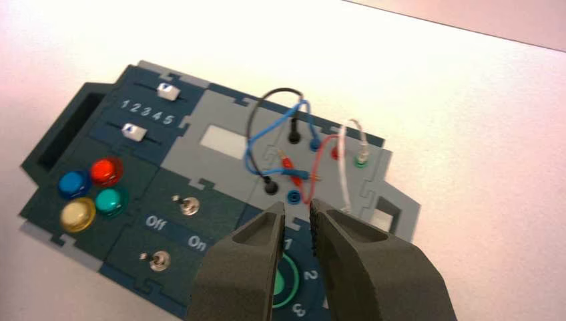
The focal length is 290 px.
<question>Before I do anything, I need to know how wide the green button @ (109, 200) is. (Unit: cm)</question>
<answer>2.4 centimeters</answer>
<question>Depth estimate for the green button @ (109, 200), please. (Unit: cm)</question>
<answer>27.1 centimeters</answer>
